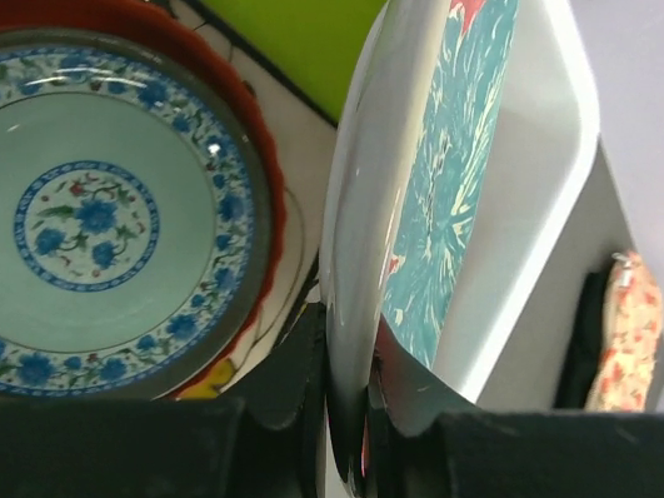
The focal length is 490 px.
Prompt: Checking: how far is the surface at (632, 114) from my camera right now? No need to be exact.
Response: 0.57 m.

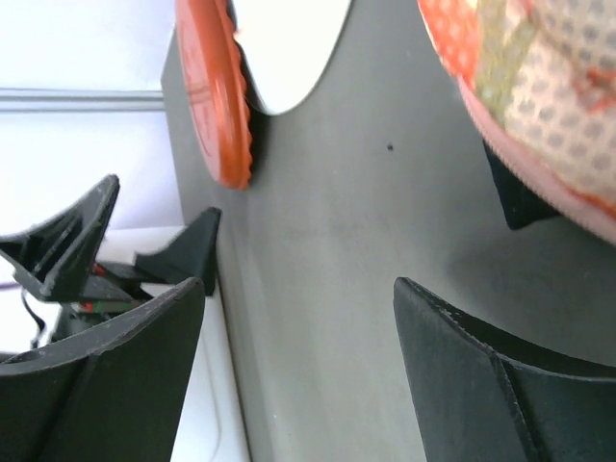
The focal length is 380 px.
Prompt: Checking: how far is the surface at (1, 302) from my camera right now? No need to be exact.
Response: 0.60 m.

